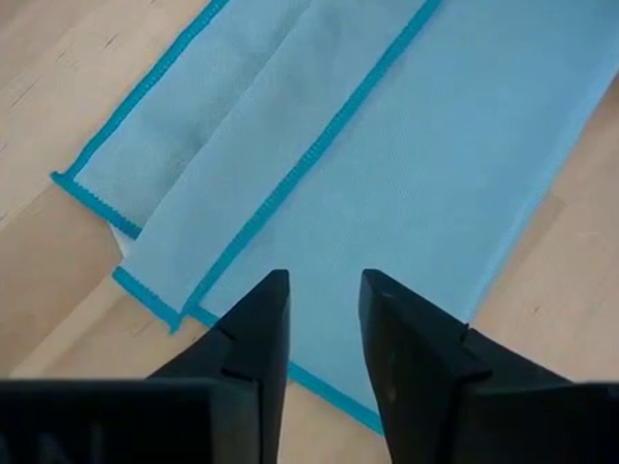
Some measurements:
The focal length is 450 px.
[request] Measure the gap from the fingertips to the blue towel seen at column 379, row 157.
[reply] 0.127 meters
